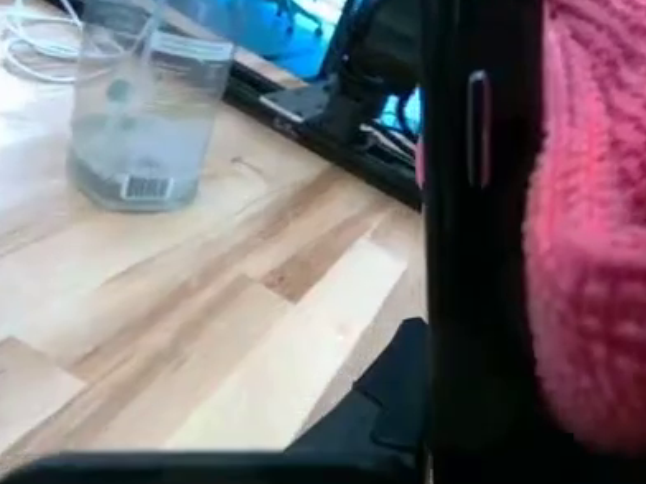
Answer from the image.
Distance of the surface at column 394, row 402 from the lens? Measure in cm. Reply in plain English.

It's 6.9 cm away.

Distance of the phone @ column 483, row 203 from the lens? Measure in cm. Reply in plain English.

It's 6.5 cm away.

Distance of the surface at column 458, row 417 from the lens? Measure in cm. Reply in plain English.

It's 6.5 cm away.

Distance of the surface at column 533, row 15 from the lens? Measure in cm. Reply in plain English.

It's 6.1 cm away.

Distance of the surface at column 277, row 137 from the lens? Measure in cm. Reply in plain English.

It's 57.5 cm away.

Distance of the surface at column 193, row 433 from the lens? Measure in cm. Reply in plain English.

It's 26.1 cm away.

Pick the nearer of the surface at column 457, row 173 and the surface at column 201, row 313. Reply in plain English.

The surface at column 457, row 173, it seems.

